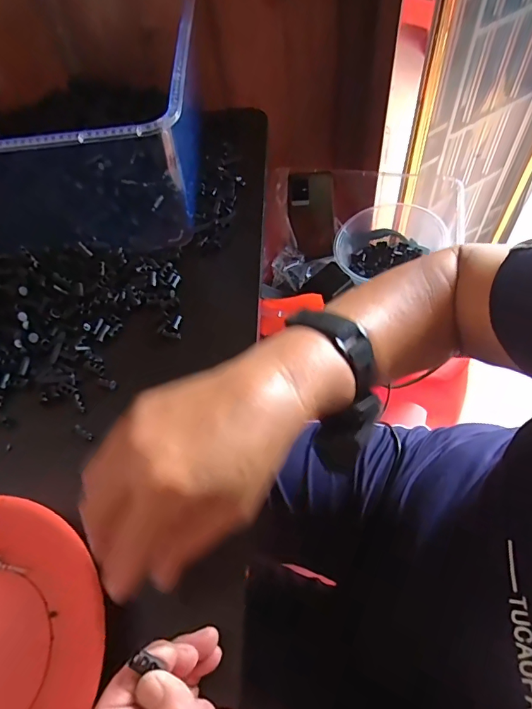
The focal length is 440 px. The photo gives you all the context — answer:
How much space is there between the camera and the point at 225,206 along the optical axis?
482 millimetres

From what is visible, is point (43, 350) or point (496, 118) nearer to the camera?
point (43, 350)

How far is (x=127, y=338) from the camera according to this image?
1.348ft

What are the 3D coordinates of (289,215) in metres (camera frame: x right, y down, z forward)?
(0.040, -0.233, 0.740)

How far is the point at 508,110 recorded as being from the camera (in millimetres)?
764

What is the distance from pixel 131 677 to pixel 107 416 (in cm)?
19.6

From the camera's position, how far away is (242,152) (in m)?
0.518

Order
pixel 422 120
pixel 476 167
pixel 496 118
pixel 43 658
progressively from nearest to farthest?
pixel 43 658, pixel 422 120, pixel 496 118, pixel 476 167

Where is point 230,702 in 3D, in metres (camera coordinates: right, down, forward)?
(-0.021, 0.209, 0.265)

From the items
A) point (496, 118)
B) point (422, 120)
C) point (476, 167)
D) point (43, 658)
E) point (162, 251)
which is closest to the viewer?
point (43, 658)

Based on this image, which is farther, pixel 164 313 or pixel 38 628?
pixel 164 313

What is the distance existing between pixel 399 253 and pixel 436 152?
0.604 feet

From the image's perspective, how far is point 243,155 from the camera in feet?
1.696

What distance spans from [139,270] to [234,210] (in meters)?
0.122

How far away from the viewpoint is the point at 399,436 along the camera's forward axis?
49.2cm

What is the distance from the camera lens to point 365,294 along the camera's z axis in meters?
0.347

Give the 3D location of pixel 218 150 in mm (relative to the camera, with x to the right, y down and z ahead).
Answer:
(-56, -242, 524)

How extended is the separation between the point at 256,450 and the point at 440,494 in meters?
0.223

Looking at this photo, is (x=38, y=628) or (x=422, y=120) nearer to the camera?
(x=38, y=628)

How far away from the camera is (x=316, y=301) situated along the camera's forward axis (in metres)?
0.593

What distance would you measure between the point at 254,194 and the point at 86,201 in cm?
18.1

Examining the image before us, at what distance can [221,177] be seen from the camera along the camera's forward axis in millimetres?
504

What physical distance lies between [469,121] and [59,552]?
2.839 ft
